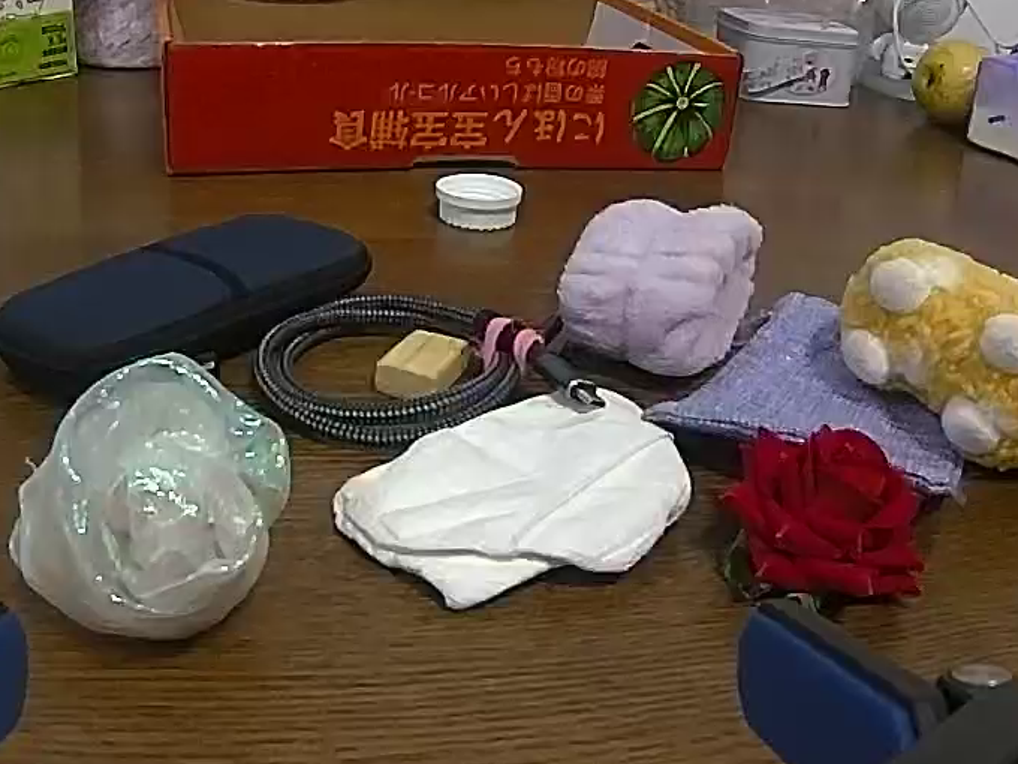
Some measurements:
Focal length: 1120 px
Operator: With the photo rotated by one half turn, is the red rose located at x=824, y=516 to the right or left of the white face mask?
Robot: Left
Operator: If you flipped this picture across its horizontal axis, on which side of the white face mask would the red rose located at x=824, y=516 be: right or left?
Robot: Right
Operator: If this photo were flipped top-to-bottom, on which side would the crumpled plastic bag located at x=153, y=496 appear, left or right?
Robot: Left
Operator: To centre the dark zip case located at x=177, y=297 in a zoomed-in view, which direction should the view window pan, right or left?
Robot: Left
